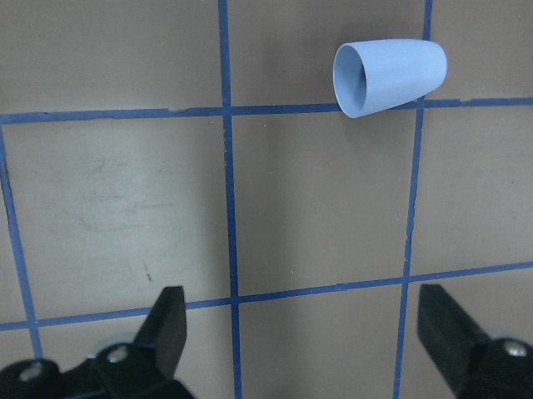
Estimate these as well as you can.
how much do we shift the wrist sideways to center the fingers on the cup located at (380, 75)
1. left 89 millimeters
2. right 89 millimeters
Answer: 2. right 89 millimeters
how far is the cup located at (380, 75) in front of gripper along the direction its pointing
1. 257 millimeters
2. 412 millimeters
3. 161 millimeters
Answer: 1. 257 millimeters
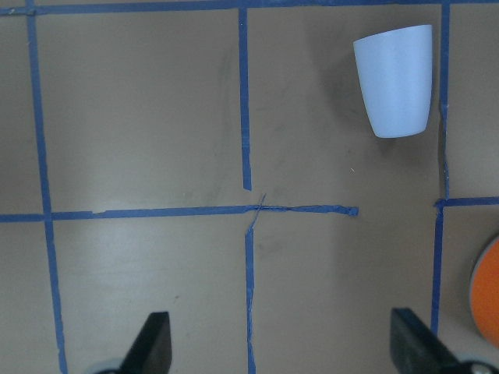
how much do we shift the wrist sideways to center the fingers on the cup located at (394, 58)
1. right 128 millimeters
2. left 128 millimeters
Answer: 1. right 128 millimeters
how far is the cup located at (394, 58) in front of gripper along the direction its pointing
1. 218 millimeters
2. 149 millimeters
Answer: 1. 218 millimeters
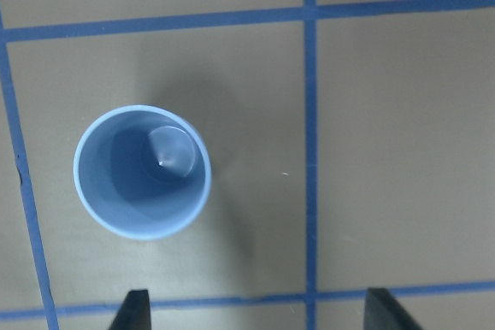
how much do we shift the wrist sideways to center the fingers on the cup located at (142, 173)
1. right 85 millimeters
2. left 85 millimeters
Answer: 2. left 85 millimeters
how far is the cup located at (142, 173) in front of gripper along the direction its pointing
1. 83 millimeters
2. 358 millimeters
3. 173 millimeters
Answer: 3. 173 millimeters
